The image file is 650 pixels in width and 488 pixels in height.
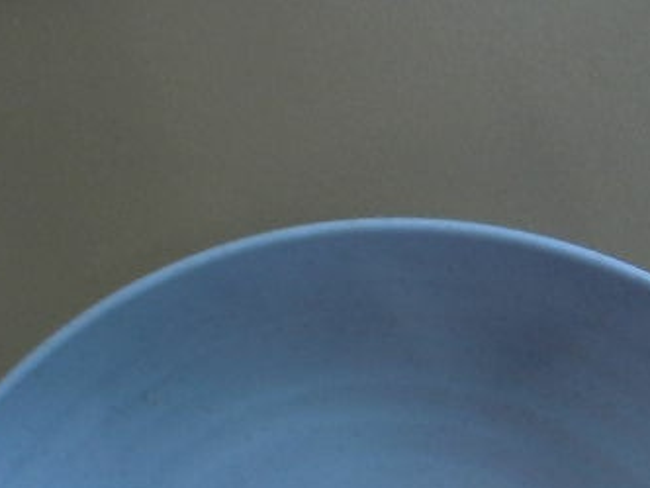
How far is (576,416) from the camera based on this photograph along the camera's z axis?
20.8cm

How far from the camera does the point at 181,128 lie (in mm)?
246

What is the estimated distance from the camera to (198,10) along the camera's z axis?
9.92 inches

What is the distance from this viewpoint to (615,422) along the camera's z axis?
0.676ft

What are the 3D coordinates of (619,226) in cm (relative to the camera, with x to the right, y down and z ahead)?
(7.3, -0.4, 23.1)

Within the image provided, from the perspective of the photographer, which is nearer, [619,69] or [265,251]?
[265,251]

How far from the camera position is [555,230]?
232 millimetres

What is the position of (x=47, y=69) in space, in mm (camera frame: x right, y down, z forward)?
(-77, -49, 252)

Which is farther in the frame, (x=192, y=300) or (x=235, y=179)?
(x=235, y=179)

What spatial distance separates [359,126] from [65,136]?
0.264 feet

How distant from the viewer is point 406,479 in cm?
21.1

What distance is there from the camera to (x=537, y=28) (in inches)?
9.64

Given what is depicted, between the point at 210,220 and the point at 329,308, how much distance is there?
50 millimetres

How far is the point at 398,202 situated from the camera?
0.778 feet

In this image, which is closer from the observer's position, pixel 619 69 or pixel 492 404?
pixel 492 404

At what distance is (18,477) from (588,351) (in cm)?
13.2

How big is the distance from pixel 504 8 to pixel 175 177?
9.7 cm

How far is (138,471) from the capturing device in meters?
0.21

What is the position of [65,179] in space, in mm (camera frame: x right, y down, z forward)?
(-71, -18, 246)

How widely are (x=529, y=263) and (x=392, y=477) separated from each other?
0.06 metres

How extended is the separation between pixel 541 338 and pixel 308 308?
2.06 inches
